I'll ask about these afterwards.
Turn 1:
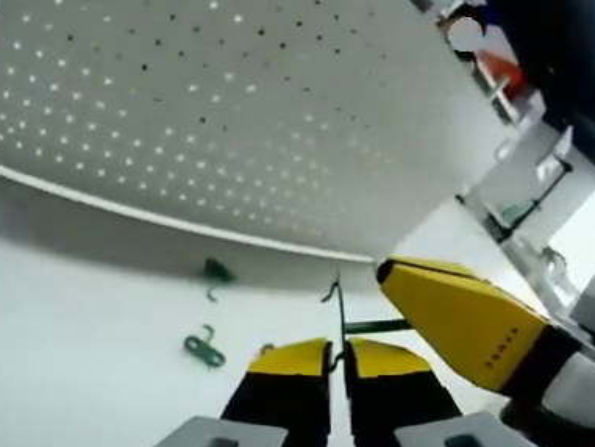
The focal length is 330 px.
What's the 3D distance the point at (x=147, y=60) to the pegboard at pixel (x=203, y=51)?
52 mm
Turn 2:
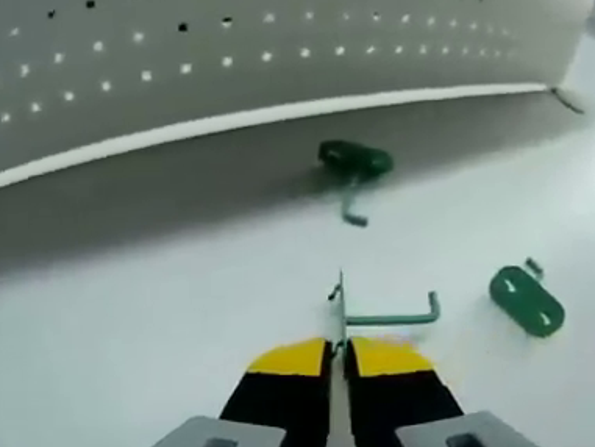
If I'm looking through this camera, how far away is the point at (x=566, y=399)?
105 mm
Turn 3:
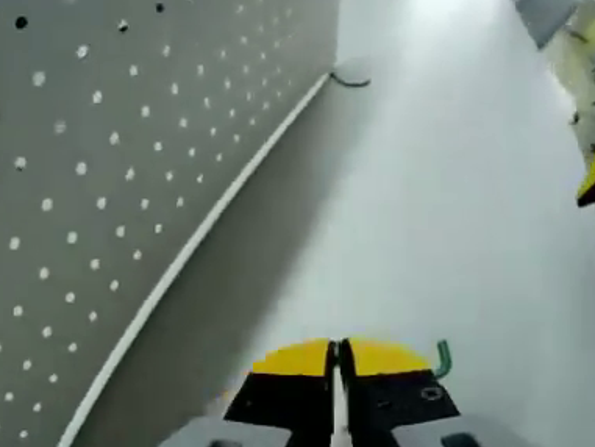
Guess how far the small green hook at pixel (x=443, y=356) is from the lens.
200 mm
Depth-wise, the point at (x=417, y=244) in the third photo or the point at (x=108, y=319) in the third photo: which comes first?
the point at (x=108, y=319) in the third photo
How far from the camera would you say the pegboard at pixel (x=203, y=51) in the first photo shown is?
257 mm
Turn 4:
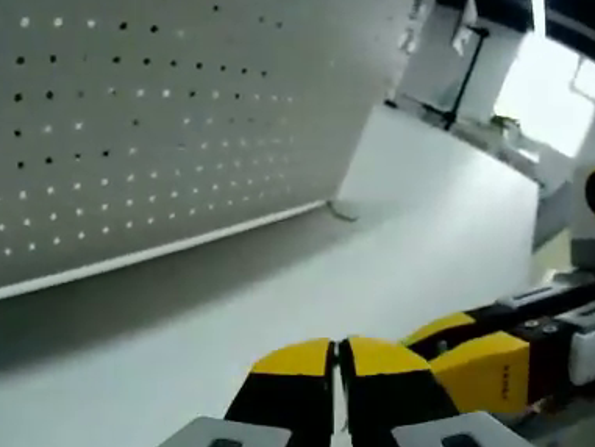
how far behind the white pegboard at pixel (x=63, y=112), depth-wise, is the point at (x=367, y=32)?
184 mm
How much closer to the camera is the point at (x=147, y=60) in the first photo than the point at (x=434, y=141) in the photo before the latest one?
90 mm
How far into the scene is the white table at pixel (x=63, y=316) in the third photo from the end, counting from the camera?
128 mm
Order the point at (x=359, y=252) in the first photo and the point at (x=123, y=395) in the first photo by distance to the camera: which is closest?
the point at (x=123, y=395) in the first photo
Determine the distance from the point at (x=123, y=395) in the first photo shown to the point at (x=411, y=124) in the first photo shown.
447 mm
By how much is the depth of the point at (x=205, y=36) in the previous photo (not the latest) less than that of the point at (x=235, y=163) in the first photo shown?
185 mm
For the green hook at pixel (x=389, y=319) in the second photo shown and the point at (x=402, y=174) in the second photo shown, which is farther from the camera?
the point at (x=402, y=174) in the second photo shown
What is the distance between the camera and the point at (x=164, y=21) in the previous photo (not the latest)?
146 mm
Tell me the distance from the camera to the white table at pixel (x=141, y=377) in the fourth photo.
226 mm
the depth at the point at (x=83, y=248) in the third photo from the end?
153 mm
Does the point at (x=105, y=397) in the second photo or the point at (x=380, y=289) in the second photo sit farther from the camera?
the point at (x=380, y=289) in the second photo
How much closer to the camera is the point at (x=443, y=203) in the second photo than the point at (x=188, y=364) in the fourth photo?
68 mm
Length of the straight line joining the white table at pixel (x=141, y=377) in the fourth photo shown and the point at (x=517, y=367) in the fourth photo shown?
254 mm
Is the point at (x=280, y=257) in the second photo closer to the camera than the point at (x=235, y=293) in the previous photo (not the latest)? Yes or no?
yes
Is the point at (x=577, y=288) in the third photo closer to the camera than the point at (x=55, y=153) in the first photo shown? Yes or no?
yes
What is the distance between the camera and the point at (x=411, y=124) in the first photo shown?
406 mm
